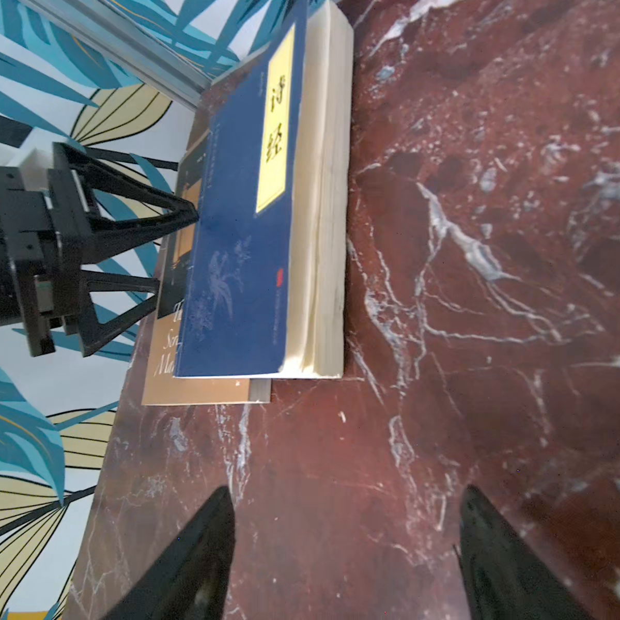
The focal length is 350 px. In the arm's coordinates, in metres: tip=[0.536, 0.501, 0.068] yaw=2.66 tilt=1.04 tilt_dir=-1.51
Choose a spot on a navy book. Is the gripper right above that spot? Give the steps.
Navy book: at (232, 332)
Spot straight below the gripper: (422, 491)
Offset right in the picture: about -0.086 m
Offset up in the picture: about 0.066 m
Picture right, in the arm's axes = (cos(yaw), sin(yaw)) = (cos(2.66), sin(2.66)) = (-0.886, 0.463)
Picture up, in the arm's axes = (-sin(yaw), cos(yaw)) = (-0.463, -0.886)
Move = offset right * picture right + offset up * picture up = -0.086 * (-0.886, 0.463) + 0.066 * (-0.463, -0.886) = (0.046, -0.098) m
Goal = tip + move = (0.536, 0.501) + (0.046, -0.098) = (0.582, 0.403) m
Length of the move = sqrt(0.046^2 + (-0.098)^2) = 0.108 m
Lined up (within 0.02 m)? 0.108 >= 0.02, so no
